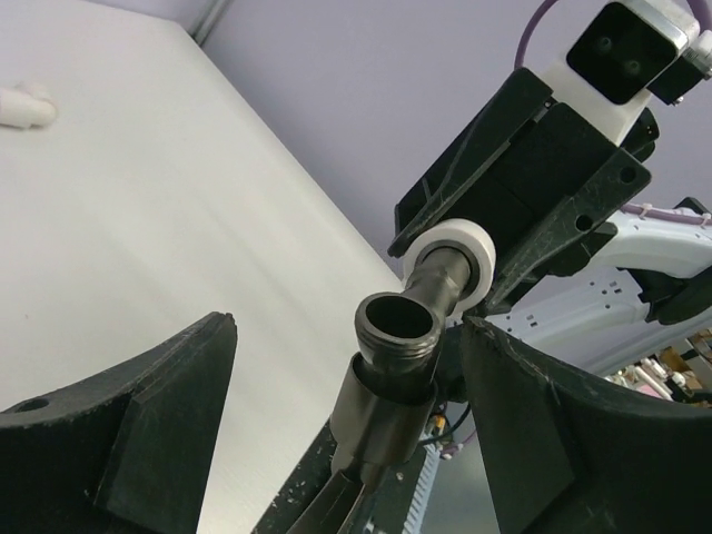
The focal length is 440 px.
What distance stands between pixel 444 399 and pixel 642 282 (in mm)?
278

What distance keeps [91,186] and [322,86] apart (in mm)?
509

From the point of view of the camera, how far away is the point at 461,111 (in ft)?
2.518

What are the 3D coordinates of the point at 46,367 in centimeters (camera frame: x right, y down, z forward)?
(-24.0, 7.6, 33.4)

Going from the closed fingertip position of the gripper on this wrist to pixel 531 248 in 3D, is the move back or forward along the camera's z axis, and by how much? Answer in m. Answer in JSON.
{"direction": "forward", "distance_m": 0.050}

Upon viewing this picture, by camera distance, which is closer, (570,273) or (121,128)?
(570,273)

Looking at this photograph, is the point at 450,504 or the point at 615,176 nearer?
the point at 615,176

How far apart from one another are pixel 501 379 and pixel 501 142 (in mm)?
147

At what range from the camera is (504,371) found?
0.339 feet

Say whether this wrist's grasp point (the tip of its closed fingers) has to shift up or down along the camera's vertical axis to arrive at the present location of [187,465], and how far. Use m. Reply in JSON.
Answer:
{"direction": "down", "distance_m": 0.029}

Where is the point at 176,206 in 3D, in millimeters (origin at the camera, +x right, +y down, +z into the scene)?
(-224, -78, 539)

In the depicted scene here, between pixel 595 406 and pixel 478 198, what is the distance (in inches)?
7.48

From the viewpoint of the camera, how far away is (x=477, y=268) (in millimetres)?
180

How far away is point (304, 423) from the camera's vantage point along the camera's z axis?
1.575ft

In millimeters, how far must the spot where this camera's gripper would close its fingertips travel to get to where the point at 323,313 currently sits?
474

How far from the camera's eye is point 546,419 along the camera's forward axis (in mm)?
81

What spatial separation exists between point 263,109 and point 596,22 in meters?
0.785

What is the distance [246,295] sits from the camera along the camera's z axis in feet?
1.748

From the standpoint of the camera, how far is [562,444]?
7.5cm

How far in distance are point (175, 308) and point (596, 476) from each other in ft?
1.460

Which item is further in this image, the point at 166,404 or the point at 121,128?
the point at 121,128

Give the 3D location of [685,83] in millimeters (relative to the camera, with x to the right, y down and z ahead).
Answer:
(157, -89, 207)

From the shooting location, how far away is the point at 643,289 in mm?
503

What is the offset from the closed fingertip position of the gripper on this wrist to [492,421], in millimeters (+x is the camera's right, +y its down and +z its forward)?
(38, 21, -37)

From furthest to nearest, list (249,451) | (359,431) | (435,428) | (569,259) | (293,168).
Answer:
(293,168)
(435,428)
(249,451)
(569,259)
(359,431)

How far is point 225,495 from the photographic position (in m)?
0.373

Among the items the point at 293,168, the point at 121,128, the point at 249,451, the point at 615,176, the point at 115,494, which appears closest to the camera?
the point at 115,494
